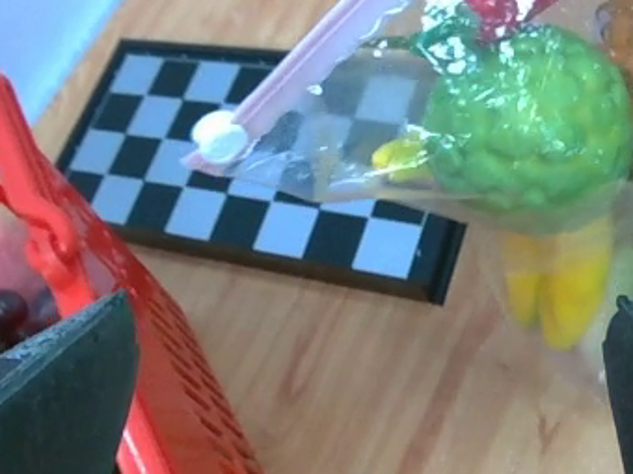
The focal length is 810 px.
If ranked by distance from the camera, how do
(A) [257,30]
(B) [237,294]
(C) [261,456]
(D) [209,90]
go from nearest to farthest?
(C) [261,456] < (B) [237,294] < (D) [209,90] < (A) [257,30]

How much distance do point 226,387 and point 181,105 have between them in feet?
0.708

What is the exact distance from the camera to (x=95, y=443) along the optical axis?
129mm

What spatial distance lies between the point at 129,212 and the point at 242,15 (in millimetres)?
214

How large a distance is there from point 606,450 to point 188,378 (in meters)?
0.231

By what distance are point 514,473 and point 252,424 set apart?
0.546ft

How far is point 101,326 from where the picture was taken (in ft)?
0.432

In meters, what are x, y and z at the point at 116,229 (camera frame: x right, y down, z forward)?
(-0.141, -0.006, 0.586)

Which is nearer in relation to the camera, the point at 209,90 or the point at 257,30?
the point at 209,90

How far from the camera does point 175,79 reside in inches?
24.59

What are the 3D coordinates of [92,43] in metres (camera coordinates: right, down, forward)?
(-0.202, -0.176, 0.743)

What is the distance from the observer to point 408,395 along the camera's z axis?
1.594ft

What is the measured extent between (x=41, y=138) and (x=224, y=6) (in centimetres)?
19.2

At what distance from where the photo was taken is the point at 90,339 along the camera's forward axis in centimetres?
12.6

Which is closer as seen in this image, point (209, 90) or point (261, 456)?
point (261, 456)

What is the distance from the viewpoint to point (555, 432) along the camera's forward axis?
44.6 cm

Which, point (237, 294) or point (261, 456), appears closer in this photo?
point (261, 456)

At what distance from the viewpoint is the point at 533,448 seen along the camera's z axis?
0.446 m

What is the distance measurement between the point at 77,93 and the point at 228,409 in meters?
0.355

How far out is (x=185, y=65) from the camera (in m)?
0.626

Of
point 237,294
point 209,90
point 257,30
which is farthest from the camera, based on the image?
point 257,30

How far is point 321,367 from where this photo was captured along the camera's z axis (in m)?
0.515

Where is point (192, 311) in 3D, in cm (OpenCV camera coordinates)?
(-8.5, 5.1, 56.8)
